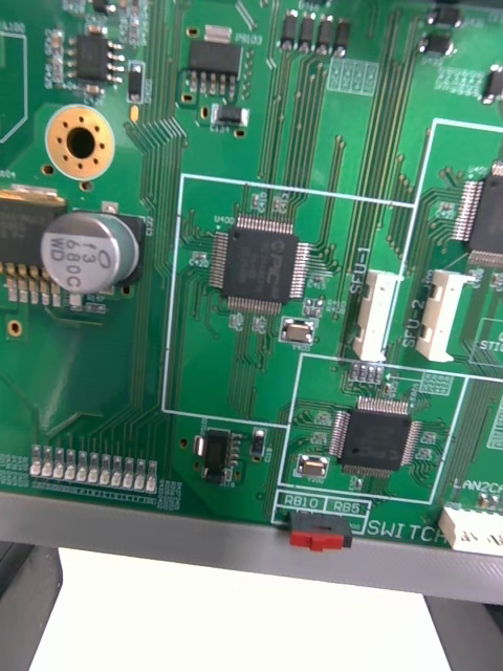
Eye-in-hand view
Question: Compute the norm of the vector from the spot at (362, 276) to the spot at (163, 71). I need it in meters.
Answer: Just about 0.038 m.

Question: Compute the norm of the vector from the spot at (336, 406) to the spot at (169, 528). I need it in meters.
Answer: Just about 0.037 m.

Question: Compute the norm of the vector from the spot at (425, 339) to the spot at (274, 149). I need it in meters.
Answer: Just about 0.035 m.

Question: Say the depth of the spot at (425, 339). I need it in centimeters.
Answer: I'd estimate 6.1 cm.

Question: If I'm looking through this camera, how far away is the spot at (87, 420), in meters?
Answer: That's 0.068 m.

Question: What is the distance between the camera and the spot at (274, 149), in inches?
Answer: 2.2 in.

